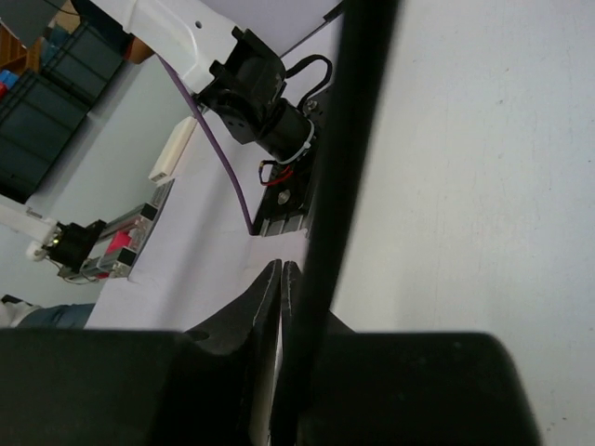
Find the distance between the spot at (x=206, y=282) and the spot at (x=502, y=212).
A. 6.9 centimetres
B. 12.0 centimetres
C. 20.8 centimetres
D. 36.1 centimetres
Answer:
D.
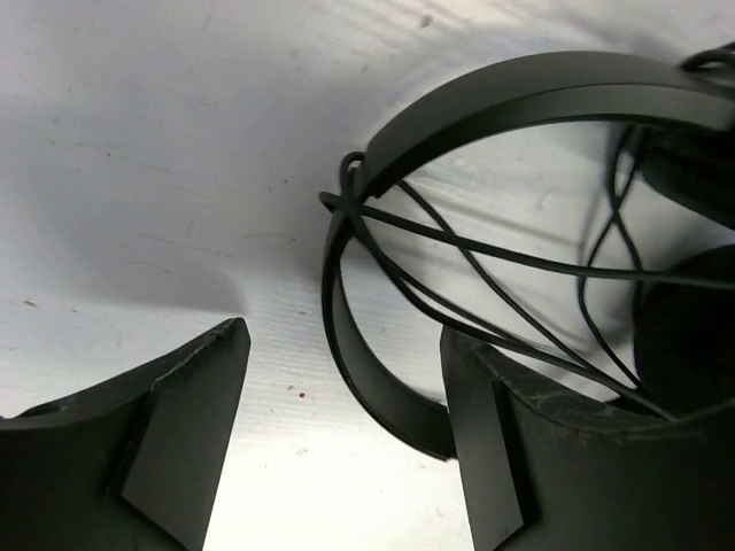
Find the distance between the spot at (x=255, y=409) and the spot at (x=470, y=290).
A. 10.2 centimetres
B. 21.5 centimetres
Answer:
A.
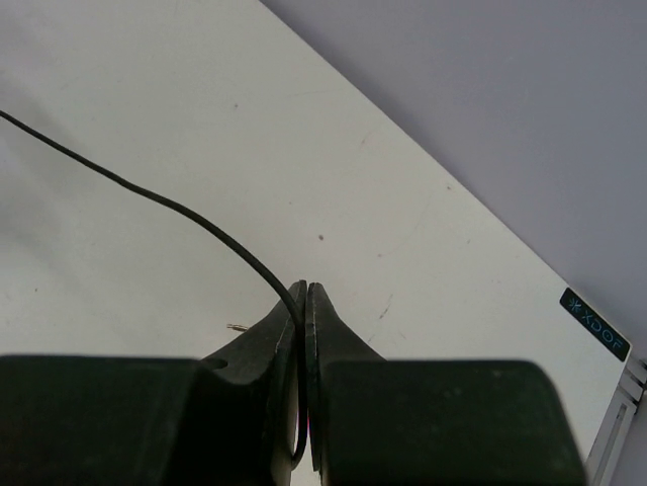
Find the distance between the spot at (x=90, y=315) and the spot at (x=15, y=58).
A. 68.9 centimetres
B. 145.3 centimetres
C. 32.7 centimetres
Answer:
C.
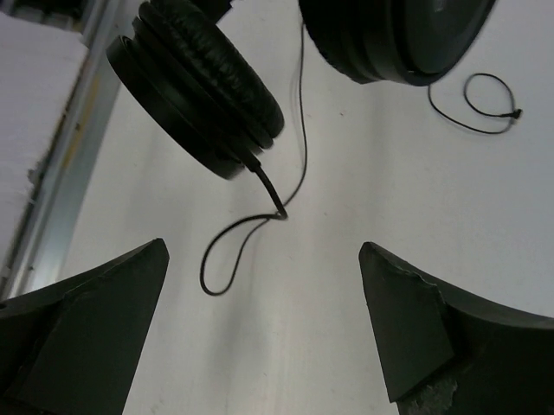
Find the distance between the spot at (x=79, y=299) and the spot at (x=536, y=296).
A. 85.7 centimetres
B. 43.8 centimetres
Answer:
B.
